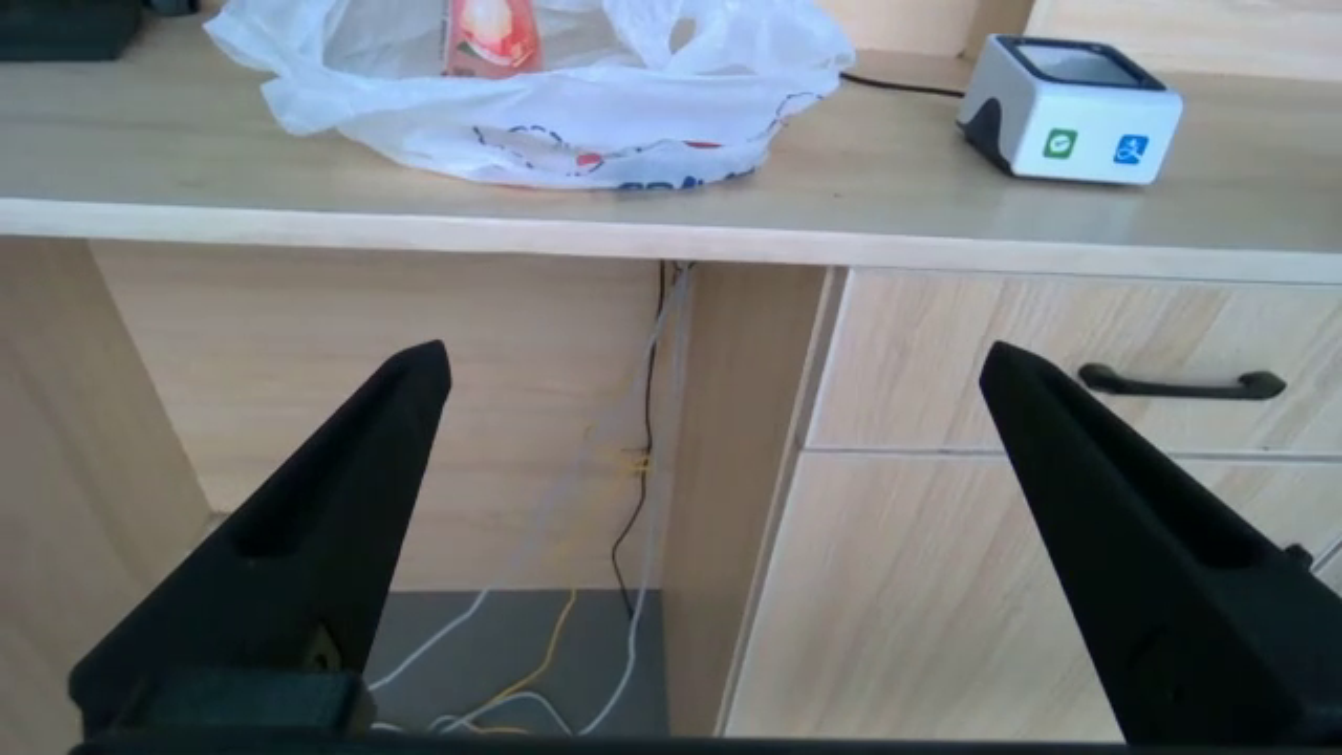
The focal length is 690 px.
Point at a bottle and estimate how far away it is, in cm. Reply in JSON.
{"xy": [491, 38], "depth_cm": 42.5}
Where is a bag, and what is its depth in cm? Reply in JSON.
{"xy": [667, 93], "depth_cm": 37.7}
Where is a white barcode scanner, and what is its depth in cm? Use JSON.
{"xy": [1070, 116], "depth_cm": 42.2}
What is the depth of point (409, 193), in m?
0.363
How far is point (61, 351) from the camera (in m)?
0.798
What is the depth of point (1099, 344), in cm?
42.3
